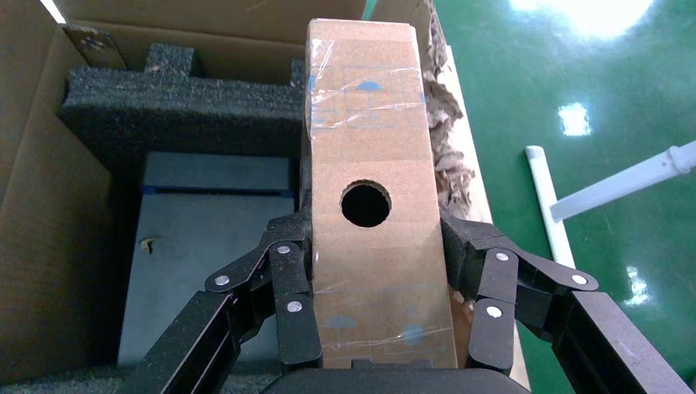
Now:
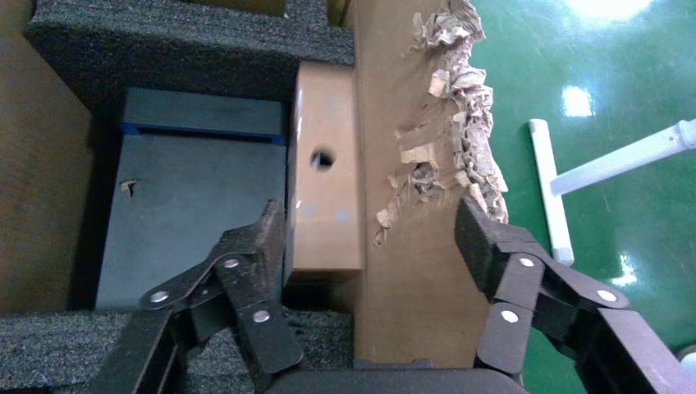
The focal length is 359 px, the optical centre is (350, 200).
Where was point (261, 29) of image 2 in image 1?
[270, 97]
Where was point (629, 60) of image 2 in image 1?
[619, 85]
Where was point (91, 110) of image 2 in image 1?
[112, 173]
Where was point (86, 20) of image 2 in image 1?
[114, 100]
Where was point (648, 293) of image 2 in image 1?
[658, 316]
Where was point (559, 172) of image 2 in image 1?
[559, 197]
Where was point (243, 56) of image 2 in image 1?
[254, 122]
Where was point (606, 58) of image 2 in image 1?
[596, 84]
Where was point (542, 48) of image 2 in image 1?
[533, 77]
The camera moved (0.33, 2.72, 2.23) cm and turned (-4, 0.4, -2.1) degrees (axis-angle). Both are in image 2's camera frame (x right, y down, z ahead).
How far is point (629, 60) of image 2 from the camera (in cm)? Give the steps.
Match in image 1: (619, 85)
Lens distortion: small
Without the rotation = (619, 85) rotated by (4, -0.4, 2.1) degrees = (626, 68)
Disparity in y = 68 − 60 = 8 px, too small to triangulate
Estimated depth ≈ 155.8 cm
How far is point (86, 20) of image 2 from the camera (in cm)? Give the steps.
Match in image 1: (114, 100)
Lens distortion: small
Without the rotation = (114, 100) rotated by (4, -0.4, 2.1) degrees = (109, 63)
Disparity in y = 63 − 20 = 43 px
Pixels from centre = 63 − 200 = -137 px
Depth = (focal length × move down − pixels from centre × move ahead) ÷ disparity = (359 × 2.72 − (-137) × 2.23) ÷ 43 = (976.48 − (-305.51)) ÷ 43 = 1281.99 ÷ 43 = 29.8 cm
